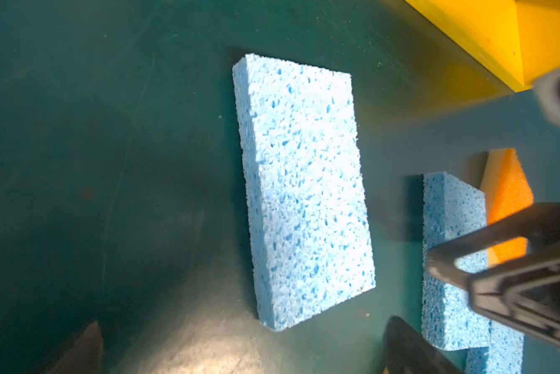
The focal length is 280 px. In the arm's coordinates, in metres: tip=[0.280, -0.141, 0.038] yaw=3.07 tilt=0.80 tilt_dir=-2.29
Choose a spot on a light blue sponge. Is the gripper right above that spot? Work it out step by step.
Light blue sponge: pixel (491, 363)
Where the gripper would land: (201, 306)
Error right in the picture ~ 0.257 m
Error up in the picture ~ -0.080 m
Picture right, in the arm's axes = (cos(yaw), sin(yaw)) = (cos(3.07), sin(3.07)) = (-0.997, 0.072)
Picture up, in the arm's axes = (-sin(yaw), cos(yaw)) = (-0.072, -0.997)
Move = error right * picture right + error up * picture up = 0.257 * (-0.997, 0.072) + (-0.080) * (-0.072, -0.997) = (-0.250, 0.098) m
Target = tip + move = (0.280, -0.141) + (-0.250, 0.098) = (0.030, -0.043) m
Distance to move = sqrt((-0.250)**2 + 0.098**2) = 0.269 m
Lined up (within 0.02 m)? 0.269 >= 0.02, so no
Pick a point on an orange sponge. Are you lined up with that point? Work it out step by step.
Orange sponge: pixel (505, 187)
Where the gripper would land: (201, 306)
Error right in the picture ~ 0.309 m
Error up in the picture ~ 0.057 m
Picture right, in the arm's axes = (cos(yaw), sin(yaw)) = (cos(3.07), sin(3.07)) = (-0.997, 0.072)
Picture up, in the arm's axes = (-sin(yaw), cos(yaw)) = (-0.072, -0.997)
Move = error right * picture right + error up * picture up = 0.309 * (-0.997, 0.072) + 0.057 * (-0.072, -0.997) = (-0.312, -0.035) m
Target = tip + move = (0.280, -0.141) + (-0.312, -0.035) = (-0.032, -0.176) m
Distance to move = sqrt((-0.312)**2 + (-0.035)**2) = 0.314 m
Lined up (within 0.02 m)? 0.314 >= 0.02, so no
